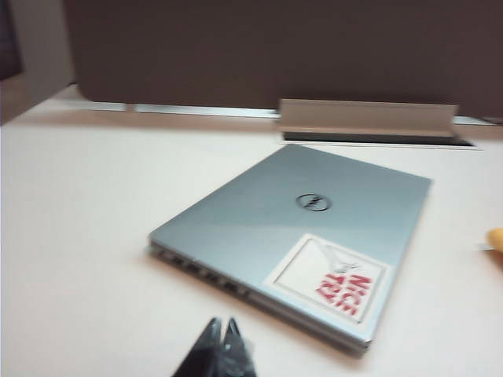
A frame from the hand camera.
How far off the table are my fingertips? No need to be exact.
16 centimeters

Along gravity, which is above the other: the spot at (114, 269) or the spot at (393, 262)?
the spot at (393, 262)

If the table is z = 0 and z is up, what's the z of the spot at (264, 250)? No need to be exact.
2 centimeters

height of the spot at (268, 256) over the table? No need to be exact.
2 centimeters

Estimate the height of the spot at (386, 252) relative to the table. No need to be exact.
2 centimeters

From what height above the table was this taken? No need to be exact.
24 centimeters

